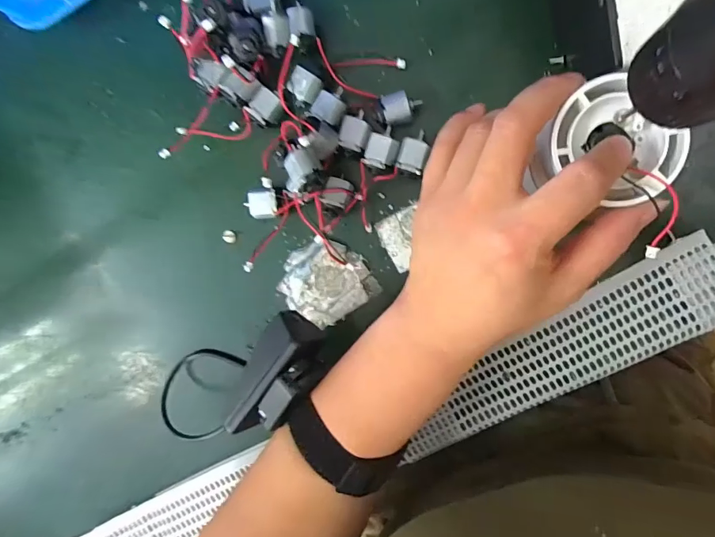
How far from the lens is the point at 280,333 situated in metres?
0.249

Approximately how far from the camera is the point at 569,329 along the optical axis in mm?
265

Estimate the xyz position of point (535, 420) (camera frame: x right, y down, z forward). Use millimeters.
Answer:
(123, 104, 296)

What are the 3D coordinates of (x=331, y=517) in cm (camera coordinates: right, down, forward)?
(-1.2, 12.9, 23.7)

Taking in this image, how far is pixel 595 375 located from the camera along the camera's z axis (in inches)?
10.33

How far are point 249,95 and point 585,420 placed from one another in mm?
302

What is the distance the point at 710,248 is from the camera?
24.0 cm

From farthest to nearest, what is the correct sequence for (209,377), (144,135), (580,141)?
(209,377), (144,135), (580,141)

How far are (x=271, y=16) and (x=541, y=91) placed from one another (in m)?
0.171

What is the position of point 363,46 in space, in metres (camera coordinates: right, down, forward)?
(0.004, -0.138, 0.268)

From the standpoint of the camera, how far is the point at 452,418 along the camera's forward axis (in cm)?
28.7

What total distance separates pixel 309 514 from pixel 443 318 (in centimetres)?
12.5

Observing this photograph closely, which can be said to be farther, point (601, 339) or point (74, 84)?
point (74, 84)

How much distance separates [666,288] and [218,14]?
0.304 m

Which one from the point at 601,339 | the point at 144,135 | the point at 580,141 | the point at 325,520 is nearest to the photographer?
the point at 580,141

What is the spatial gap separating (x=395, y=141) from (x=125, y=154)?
190mm

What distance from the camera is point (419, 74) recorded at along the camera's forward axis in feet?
0.865

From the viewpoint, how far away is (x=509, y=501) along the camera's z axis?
19.6 cm

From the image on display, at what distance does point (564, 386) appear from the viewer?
26.8cm

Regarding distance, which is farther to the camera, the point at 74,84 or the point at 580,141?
the point at 74,84

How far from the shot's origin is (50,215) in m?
0.370

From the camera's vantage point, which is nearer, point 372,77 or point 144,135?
point 372,77

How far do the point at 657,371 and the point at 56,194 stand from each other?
470mm
